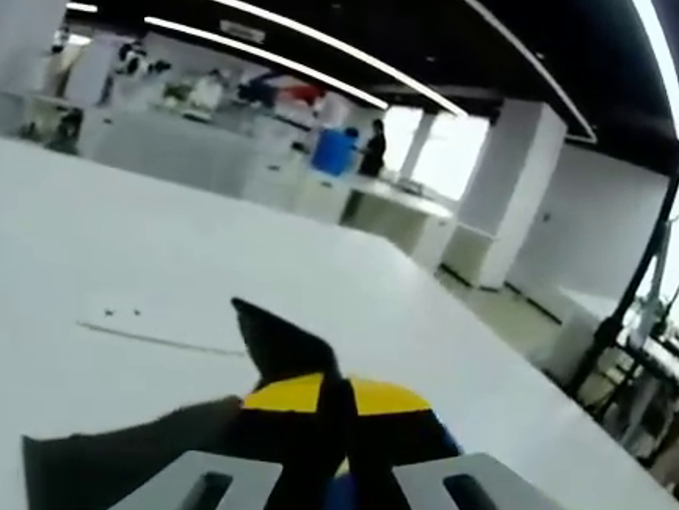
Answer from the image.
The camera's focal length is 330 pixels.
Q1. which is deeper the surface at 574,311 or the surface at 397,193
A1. The surface at 397,193.

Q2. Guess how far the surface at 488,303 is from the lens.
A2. 11.8 feet.

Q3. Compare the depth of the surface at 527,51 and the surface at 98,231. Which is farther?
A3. The surface at 527,51.

